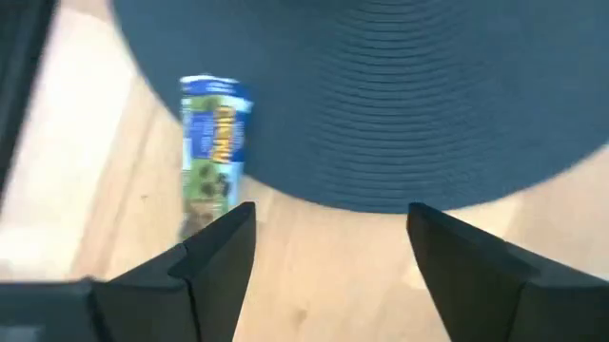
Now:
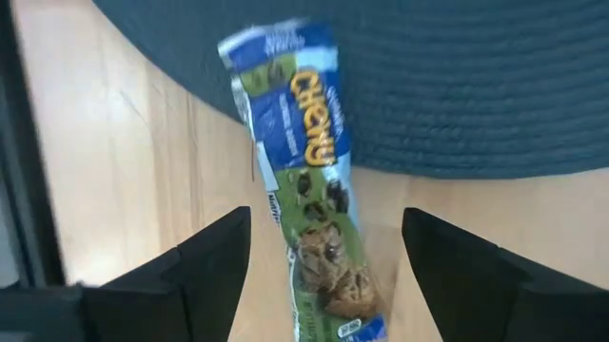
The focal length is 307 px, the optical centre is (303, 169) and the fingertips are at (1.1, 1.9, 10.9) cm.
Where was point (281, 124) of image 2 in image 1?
[202, 132]
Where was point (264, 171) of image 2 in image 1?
[184, 156]
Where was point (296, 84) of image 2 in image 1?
[218, 112]
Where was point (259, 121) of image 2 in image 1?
[192, 125]
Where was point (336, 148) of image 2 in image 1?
[232, 156]
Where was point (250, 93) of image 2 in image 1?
[192, 109]
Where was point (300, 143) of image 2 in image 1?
[209, 146]
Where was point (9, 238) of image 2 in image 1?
out of view
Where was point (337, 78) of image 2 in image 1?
[247, 118]
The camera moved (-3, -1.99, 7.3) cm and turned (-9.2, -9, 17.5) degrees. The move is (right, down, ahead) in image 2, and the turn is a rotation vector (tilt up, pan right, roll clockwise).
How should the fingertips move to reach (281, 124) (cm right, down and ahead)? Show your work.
In image 1: (202, 132)
Lens distortion: small
With the camera's turn undone = (202, 132) rotated by (9.2, 9, -17.5) degrees = (237, 109)
Parallax in x = 237 - 281 = -44 px
Pixels from centre = 237 - 303 = -66 px
Depth = (focal length × move right - pixels from centre × move ahead) / parallax = (307 × (-3) - (-66) × 7.3) / (-44) = (-921 - (-481.8)) / (-44) = -439.2 / (-44) = 10.0 cm
Right of the camera = (x - centre x) × depth / focal length = (281 - 303) × 10.0 / 307 = -0.7 cm
Down from the camera = (y - centre y) × depth / focal length = (124 - 169) × 10.0 / 307 = -1.5 cm
From the fingertips = (right, down, depth) - fingertips = (-0.7, -1.5, 10.0) - (1.1, 1.9, 10.9) = (-1.8, -3.4, -0.9) cm
Between the fingers? no
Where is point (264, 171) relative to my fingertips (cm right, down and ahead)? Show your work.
In image 1: (184, 156)
Lens distortion: small
With the camera's turn undone = (184, 156) rotated by (9.2, 9, -17.5) degrees = (229, 137)
Parallax in x = 229 - 264 = -35 px
Pixels from centre = 229 - 303 = -74 px
Depth = (focal length × move right - pixels from centre × move ahead) / parallax = (307 × (-3) - (-74) × 7.3) / (-35) = (-921 - (-540.2)) / (-35) = -380.8 / (-35) = 10.9 cm
Right of the camera = (x - centre x) × depth / focal length = (264 - 303) × 10.9 / 307 = -1.4 cm
Down from the camera = (y - centre y) × depth / focal length = (171 - 169) × 10.9 / 307 = 0.1 cm
From the fingertips = (right, down, depth) - fingertips = (-1.4, 0.1, 10.9) - (1.1, 1.9, 10.9) = (-2.5, -1.8, 0.0) cm
Between the fingers? maybe
